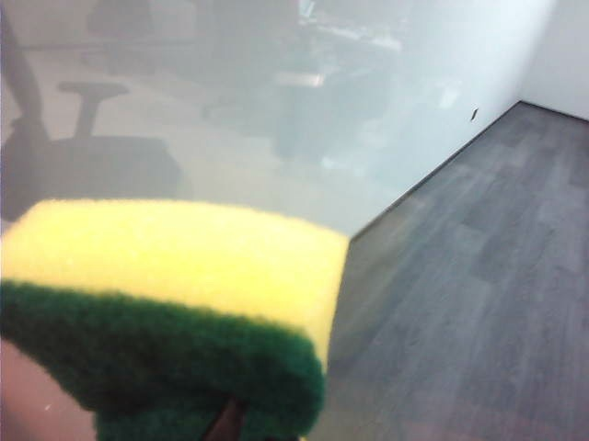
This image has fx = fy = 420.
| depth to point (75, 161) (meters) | 0.6 |
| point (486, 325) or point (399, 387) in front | point (399, 387) |
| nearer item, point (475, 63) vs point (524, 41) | point (475, 63) |
